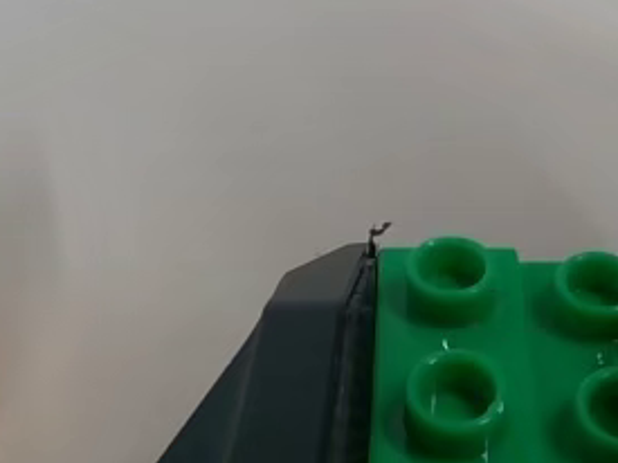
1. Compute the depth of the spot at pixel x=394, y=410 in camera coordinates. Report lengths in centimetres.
About 8.1 cm
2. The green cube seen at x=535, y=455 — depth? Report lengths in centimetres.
About 7.6 cm
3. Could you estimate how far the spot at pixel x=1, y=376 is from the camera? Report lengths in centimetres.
About 14.1 cm
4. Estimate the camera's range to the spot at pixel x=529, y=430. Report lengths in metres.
About 0.078 m
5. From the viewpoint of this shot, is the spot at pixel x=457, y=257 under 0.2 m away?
Yes
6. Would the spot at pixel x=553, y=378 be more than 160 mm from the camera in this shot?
No
